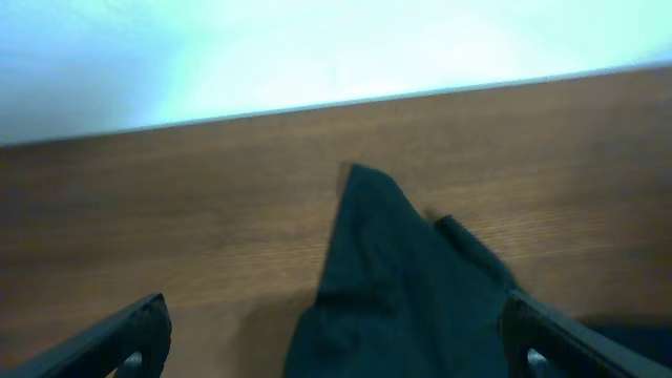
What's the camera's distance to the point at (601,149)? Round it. 27cm
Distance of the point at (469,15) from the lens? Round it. 23cm
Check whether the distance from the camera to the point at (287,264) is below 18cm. No
